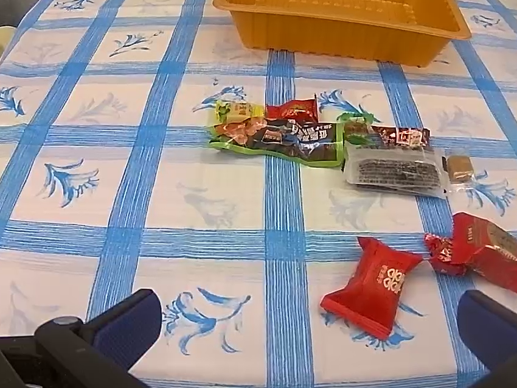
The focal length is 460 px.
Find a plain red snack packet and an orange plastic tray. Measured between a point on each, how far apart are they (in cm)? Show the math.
Plain red snack packet: pixel (368, 302), depth ~ 27.8 cm
Orange plastic tray: pixel (371, 2), depth ~ 60.1 cm
Gap in the image plane ~ 33.2 cm
Depth gap = 60.1 - 27.8 = 32.3 cm
Total distance = sqrt(gap in the image plane**2 + depth gap**2) = sqrt(33.2**2 + 32.3**2) = 46.3 cm
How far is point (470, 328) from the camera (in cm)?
12.8
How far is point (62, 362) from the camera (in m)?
0.07
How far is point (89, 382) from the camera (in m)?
0.07
